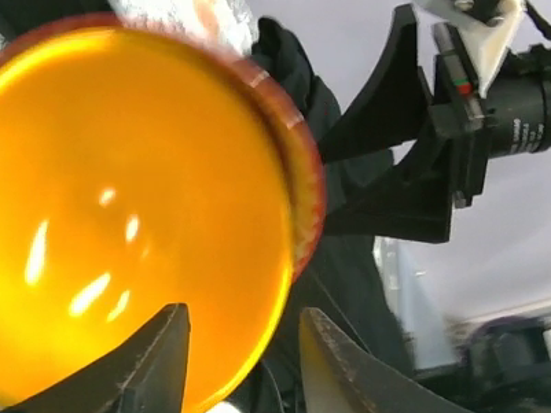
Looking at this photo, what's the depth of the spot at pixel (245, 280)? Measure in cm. 17.3 cm
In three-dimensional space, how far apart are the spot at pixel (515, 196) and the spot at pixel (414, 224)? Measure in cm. 44.6 cm
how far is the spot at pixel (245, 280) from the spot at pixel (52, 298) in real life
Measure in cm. 5.9 cm
